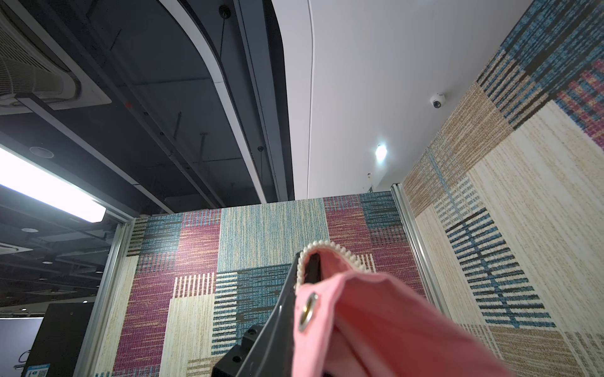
**Along the viewing direction, how far away is the shiny silver metal snap seen at (309, 308)?**
The camera is separated from the shiny silver metal snap seen at (309, 308) by 7.7 cm.

**What's the straight distance from the shiny silver metal snap seen at (309, 308) over to the point at (130, 55)?**
The distance of the shiny silver metal snap seen at (309, 308) from the point at (130, 55) is about 291.2 cm.

**What's the camera depth reading for the point at (449, 281)?**
The distance between the lens and the point at (449, 281) is 60.9 cm.

**Tell me if the point at (85, 126) is nearer to the camera than 100 cm. (Y/N)**
N

**What's the range from the camera to the point at (130, 55)?**
The camera sees the point at (130, 55) at a depth of 210.2 cm.

